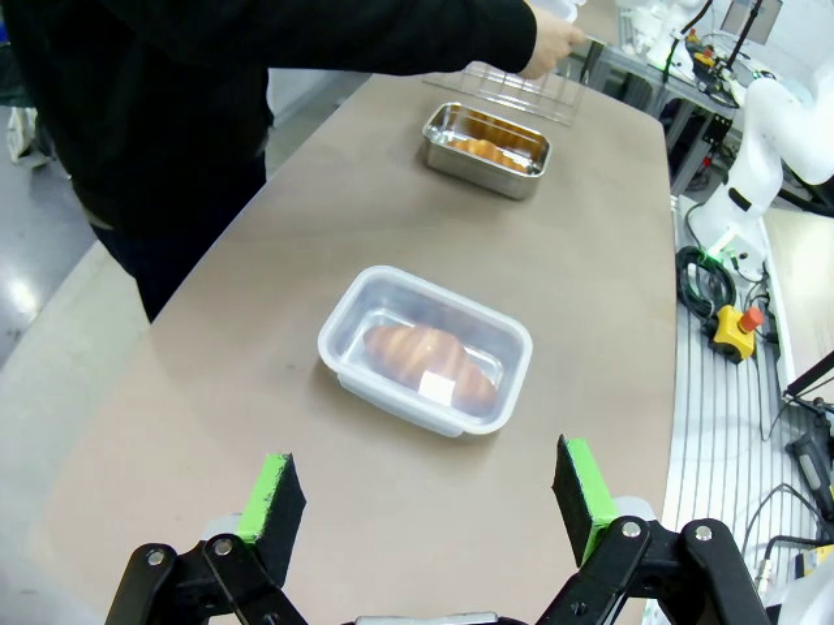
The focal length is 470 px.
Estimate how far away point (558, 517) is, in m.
0.42
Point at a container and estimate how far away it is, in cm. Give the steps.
Location: (388, 300)
Endpoints: (332, 313), (517, 395)
Size in pixels = √((517 - 332)² + (395 - 313)²) = 202 px
True size ≈ 19.7 cm
Distance from the camera = focal length · true size / size in pixels = 470 · 19.7 / 202 = 45.8 cm
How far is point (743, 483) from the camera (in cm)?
61.4
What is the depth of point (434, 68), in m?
0.43
